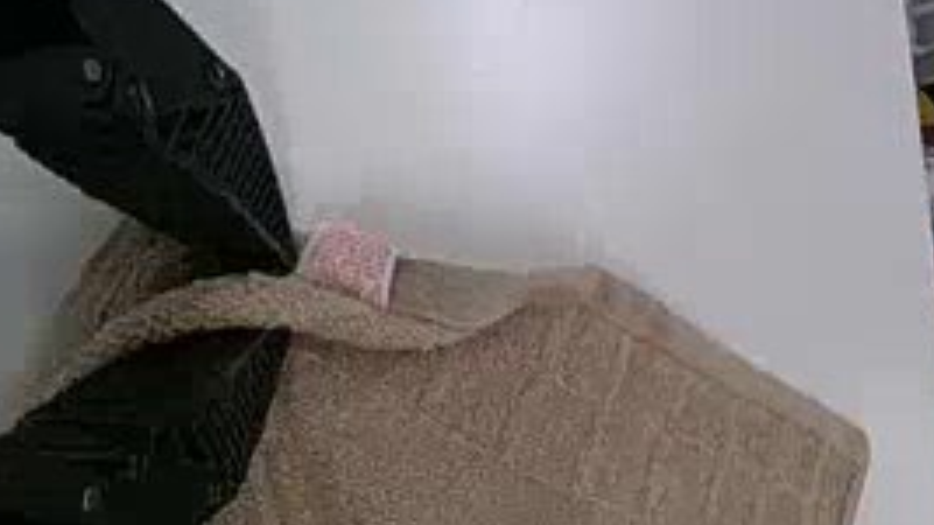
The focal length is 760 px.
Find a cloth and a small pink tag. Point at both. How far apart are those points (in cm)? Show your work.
Cloth: at (533, 523), depth ~ 22.5 cm
Small pink tag: at (348, 260), depth ~ 19.6 cm
Gap in the image plane ~ 9.1 cm
Depth gap = 22.5 - 19.6 = 2.9 cm
Total distance = sqrt(gap in the image plane**2 + depth gap**2) = sqrt(9.1**2 + 2.9**2) = 9.6 cm
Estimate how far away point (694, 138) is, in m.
0.28
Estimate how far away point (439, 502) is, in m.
0.21
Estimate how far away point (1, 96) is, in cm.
11.1
